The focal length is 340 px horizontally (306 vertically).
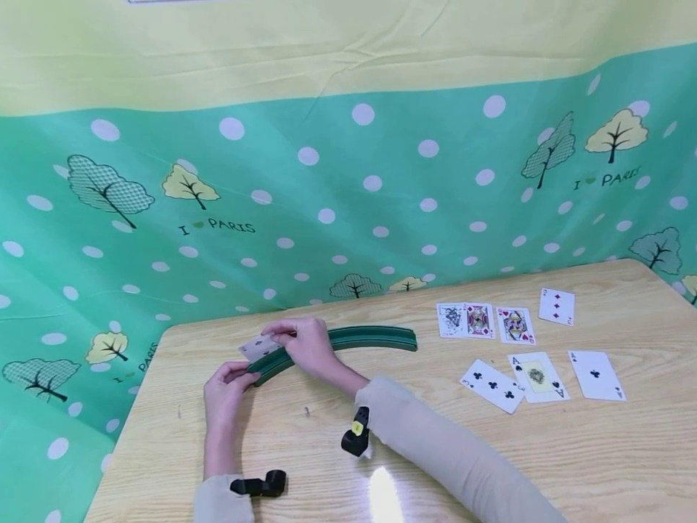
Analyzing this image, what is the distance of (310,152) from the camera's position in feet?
1.45

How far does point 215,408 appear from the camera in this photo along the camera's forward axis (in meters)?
0.49

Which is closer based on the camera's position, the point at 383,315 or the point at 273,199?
the point at 273,199

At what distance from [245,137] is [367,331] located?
378 mm

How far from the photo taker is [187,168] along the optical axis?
441 mm

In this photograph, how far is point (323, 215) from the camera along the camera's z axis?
508 mm

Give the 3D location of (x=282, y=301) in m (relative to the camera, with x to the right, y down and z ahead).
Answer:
(-0.134, 0.090, 0.690)

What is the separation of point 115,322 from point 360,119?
0.57m

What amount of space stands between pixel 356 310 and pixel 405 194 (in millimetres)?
296

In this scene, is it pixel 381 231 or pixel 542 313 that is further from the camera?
pixel 542 313

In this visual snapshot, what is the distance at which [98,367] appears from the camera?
60.3cm

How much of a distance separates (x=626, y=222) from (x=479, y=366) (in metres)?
0.42

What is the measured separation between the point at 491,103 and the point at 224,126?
314mm

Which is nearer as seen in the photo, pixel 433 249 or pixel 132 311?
pixel 433 249

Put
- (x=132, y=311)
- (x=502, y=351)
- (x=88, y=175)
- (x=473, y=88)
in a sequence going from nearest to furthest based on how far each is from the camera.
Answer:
(x=473, y=88) < (x=88, y=175) < (x=502, y=351) < (x=132, y=311)

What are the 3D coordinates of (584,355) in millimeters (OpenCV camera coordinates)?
(385, 170, 534)

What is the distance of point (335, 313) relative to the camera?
2.233ft

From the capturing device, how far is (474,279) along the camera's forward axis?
687 millimetres

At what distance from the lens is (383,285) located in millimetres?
665

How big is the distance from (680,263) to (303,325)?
682 millimetres

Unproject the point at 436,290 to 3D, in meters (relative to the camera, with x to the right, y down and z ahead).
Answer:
(0.182, 0.066, 0.686)

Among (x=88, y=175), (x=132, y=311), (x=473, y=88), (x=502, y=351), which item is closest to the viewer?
(x=473, y=88)

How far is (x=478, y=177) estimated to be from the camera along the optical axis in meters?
0.47
